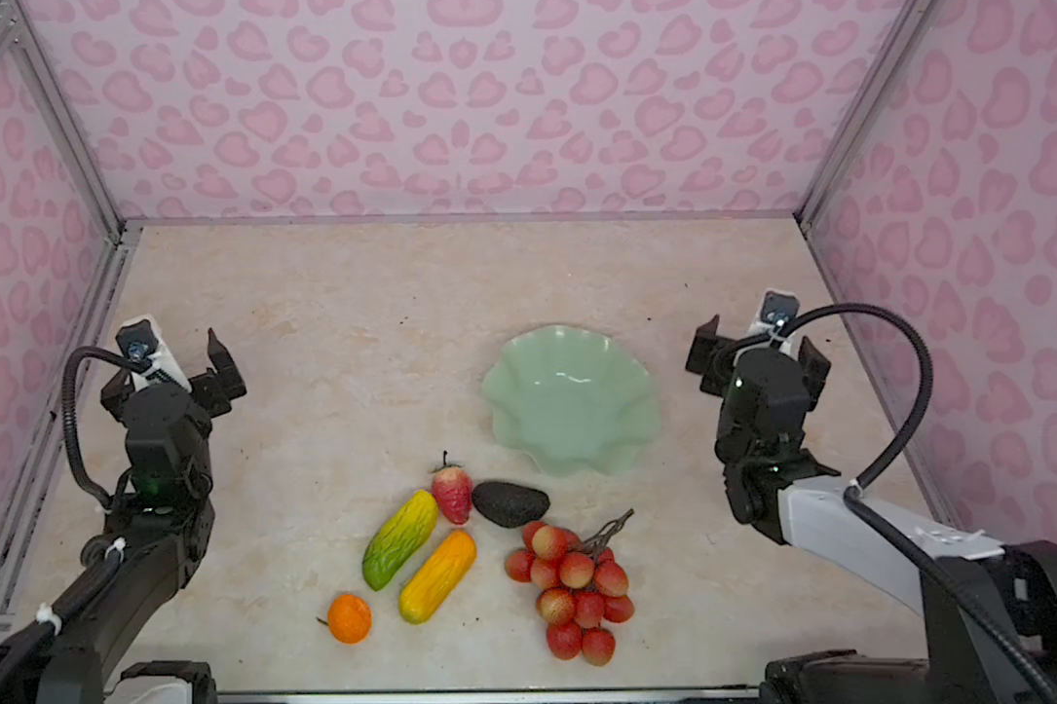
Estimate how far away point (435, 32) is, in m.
1.016
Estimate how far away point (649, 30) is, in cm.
101.6
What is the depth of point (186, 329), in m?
1.099
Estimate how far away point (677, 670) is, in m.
0.795
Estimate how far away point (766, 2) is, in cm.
98.3
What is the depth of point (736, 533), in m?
0.892
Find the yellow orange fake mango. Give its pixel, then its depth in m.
(446, 568), 0.832 m
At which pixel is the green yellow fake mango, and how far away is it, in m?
(405, 531), 0.854 m
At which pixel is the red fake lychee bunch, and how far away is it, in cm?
(583, 588), 79.2 cm
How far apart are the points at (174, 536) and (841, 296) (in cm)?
107.2
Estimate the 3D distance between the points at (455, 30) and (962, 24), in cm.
64.5
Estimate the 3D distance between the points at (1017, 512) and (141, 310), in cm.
119.4
